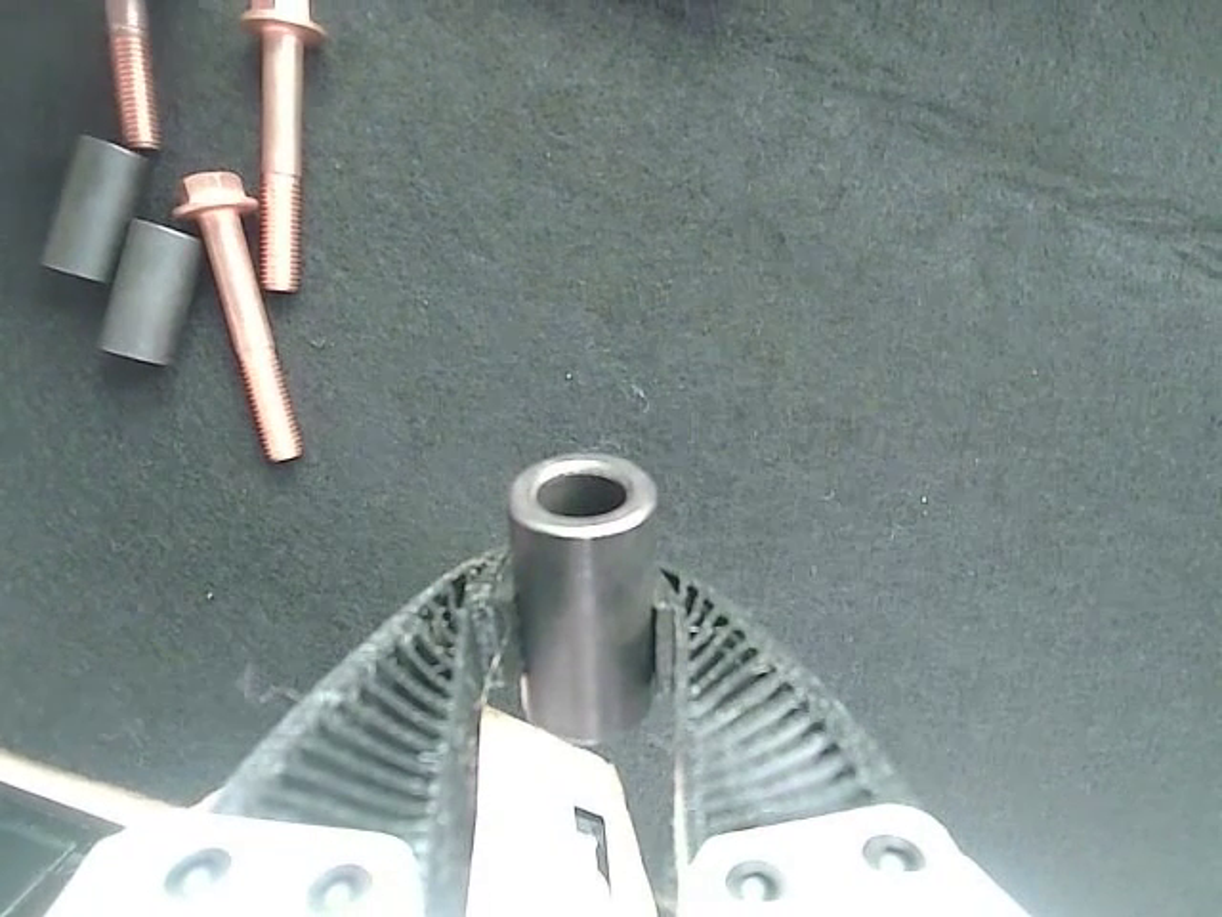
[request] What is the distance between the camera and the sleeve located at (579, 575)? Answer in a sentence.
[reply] The distance between the lens and the sleeve located at (579, 575) is 11.1 centimeters.
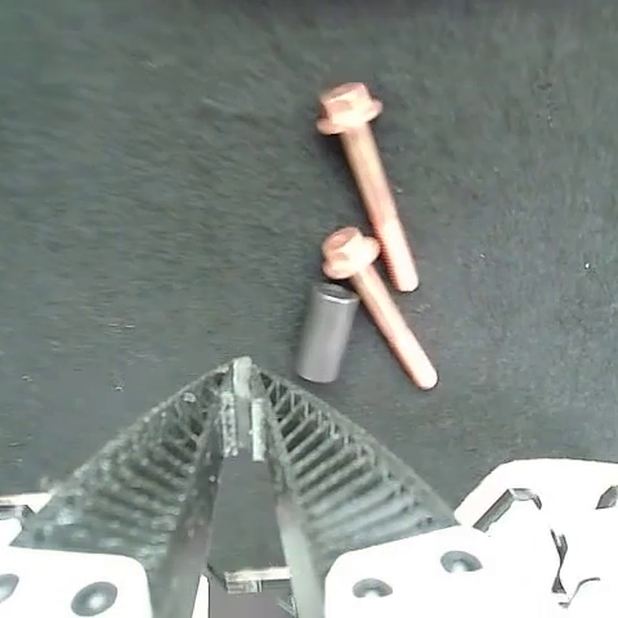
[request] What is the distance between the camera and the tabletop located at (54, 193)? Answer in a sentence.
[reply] The distance between the lens and the tabletop located at (54, 193) is 19.0 centimeters.
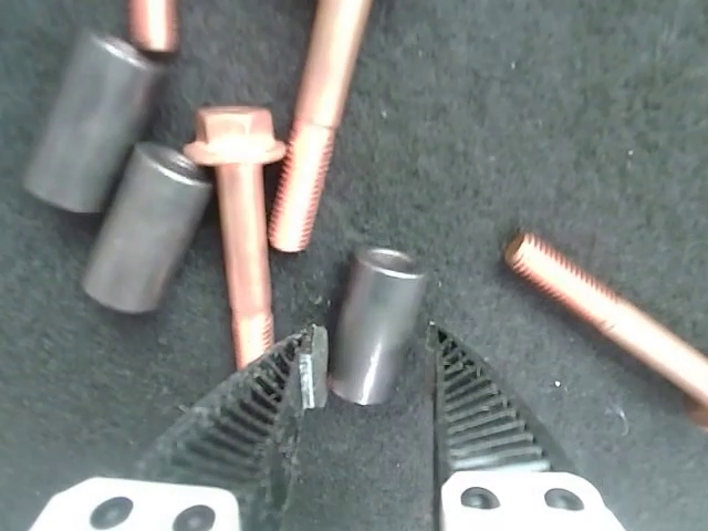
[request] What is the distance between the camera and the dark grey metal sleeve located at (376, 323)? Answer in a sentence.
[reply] The distance between the lens and the dark grey metal sleeve located at (376, 323) is 12.3 centimeters.
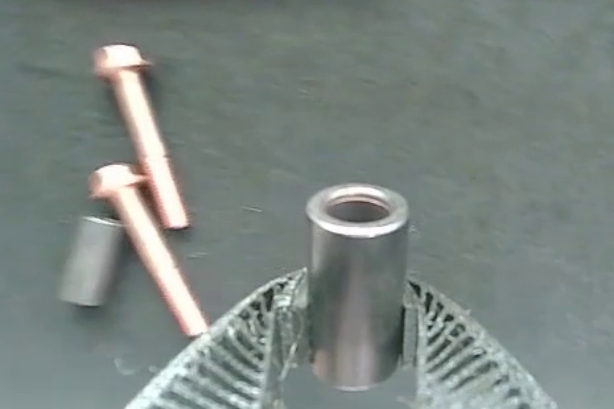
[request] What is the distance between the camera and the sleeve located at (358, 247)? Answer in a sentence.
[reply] The distance between the lens and the sleeve located at (358, 247) is 10.9 centimeters.
